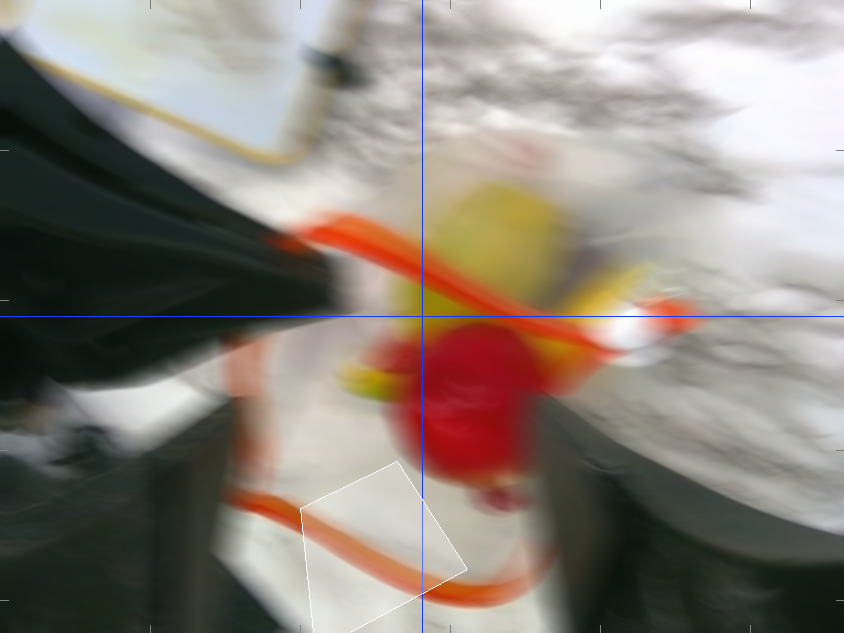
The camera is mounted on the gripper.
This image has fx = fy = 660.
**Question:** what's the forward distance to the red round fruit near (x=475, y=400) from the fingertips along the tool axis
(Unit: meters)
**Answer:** About 0.064 meters along the axis.

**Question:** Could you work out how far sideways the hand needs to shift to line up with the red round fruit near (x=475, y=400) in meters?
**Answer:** Just about 0.031 meters to the right.

